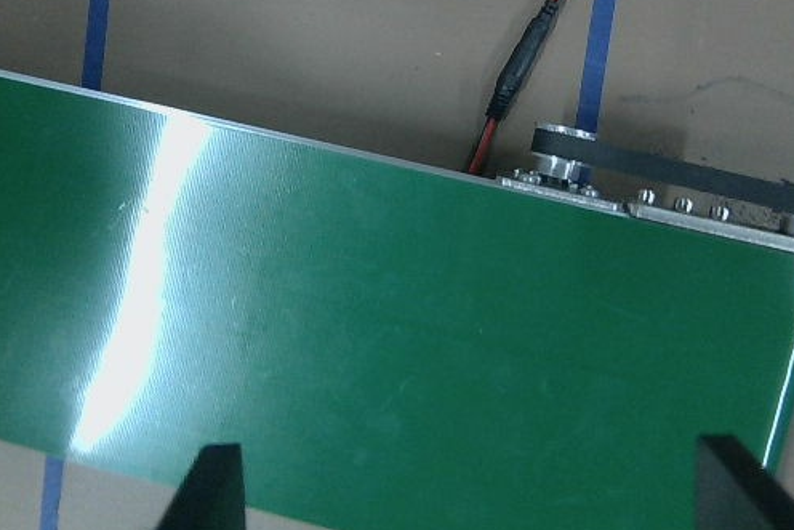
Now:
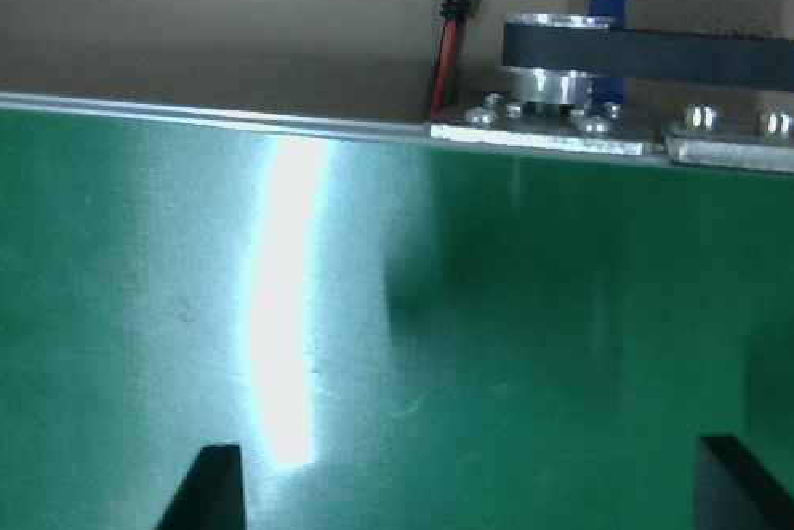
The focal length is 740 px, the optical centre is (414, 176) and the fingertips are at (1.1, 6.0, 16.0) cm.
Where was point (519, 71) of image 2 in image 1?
[542, 156]
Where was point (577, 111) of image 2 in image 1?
[572, 183]
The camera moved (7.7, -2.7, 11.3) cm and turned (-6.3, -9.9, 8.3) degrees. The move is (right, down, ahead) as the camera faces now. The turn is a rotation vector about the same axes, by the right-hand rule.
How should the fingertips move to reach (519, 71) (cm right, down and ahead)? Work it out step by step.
Same point in image 1: (542, 156)
Lens distortion: small
With the camera's turn undone = (542, 156) rotated by (6.3, 9.9, -8.3) degrees = (670, 42)
Disparity in x = 670 - 519 = 151 px
Pixels from centre = 670 - 414 = 256 px
Depth = (focal length * move right - pixels from centre * move ahead) / disparity = (740 * 7.7 - 256 * 11.3) / 151 = (5698 - 2892.8) / 151 = 2805.2 / 151 = 18.6 cm
Right of the camera = (x - centre x) * depth / focal length = (519 - 414) * 18.6 / 740 = 2.6 cm
Down from the camera = (y - centre y) * depth / focal length = (71 - 176) * 18.6 / 740 = -2.6 cm
From the fingertips = (right, down, depth) - fingertips = (2.6, -2.6, 18.6) - (1.1, 6.0, 16.0) = (1.5, -8.6, 2.6) cm
Between the fingers? no
